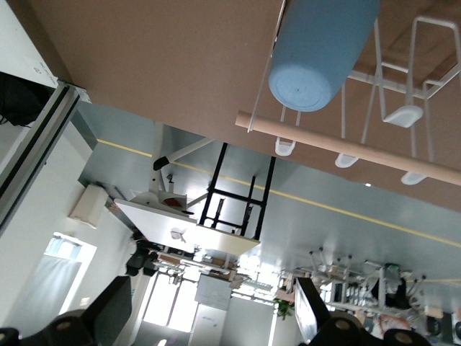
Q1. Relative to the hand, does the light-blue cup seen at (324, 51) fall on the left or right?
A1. right

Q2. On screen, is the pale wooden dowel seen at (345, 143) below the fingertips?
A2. no

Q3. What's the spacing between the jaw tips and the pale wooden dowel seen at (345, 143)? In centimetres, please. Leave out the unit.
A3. 16.9

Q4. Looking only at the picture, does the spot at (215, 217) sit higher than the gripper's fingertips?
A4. yes

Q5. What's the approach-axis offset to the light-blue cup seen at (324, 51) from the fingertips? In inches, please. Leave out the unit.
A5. 1.9

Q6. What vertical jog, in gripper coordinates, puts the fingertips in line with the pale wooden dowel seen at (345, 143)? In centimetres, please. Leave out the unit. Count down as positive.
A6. -8.3

